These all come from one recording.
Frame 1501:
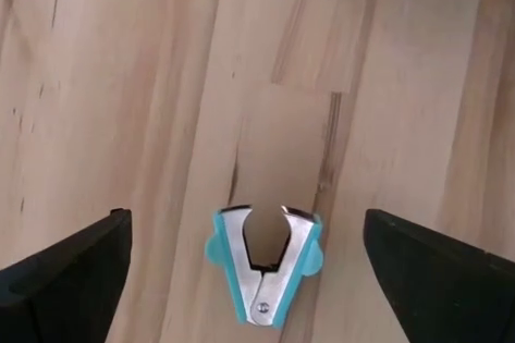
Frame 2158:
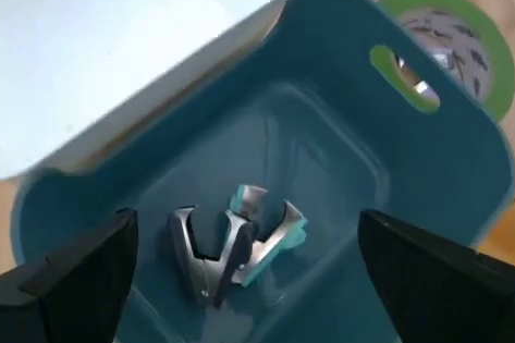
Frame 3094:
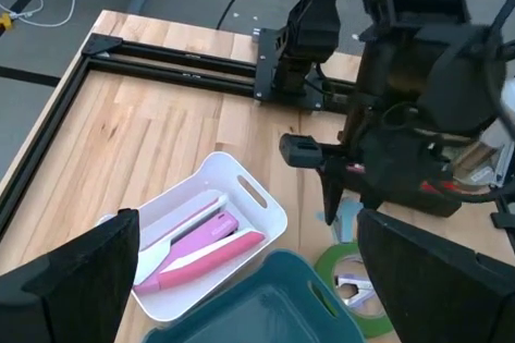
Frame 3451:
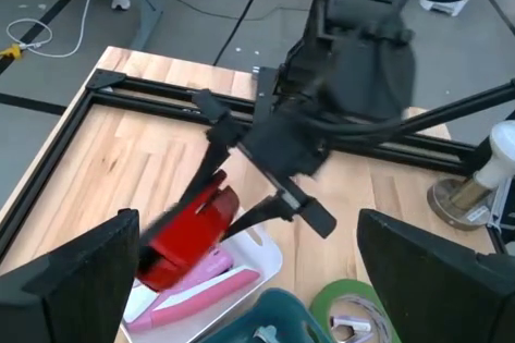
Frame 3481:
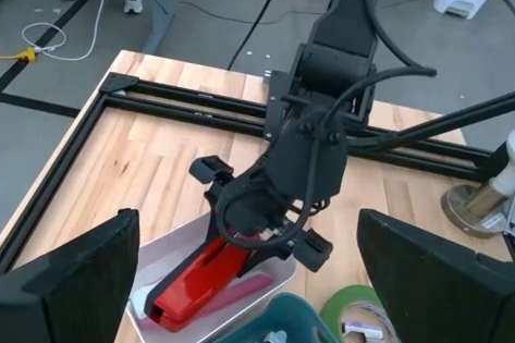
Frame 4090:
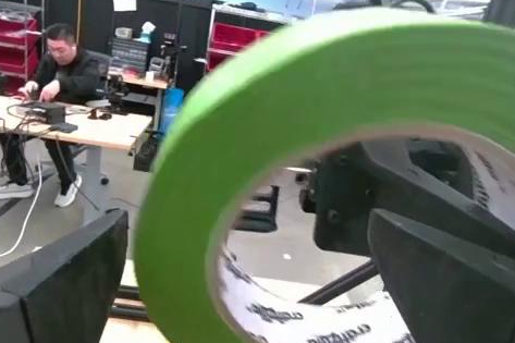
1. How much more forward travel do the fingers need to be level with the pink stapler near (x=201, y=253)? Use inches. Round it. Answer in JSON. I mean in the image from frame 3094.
{"result_in": 11}
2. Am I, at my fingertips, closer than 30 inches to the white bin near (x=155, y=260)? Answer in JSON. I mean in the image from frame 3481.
{"result": true}
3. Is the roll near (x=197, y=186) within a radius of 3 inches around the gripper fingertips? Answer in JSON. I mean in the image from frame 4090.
{"result": true}
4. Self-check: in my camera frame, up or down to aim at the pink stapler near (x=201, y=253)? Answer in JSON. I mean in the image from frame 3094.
{"result": "down"}
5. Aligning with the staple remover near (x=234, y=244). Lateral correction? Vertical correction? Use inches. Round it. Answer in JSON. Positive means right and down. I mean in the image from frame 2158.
{"right_in": 0, "down_in": 2}
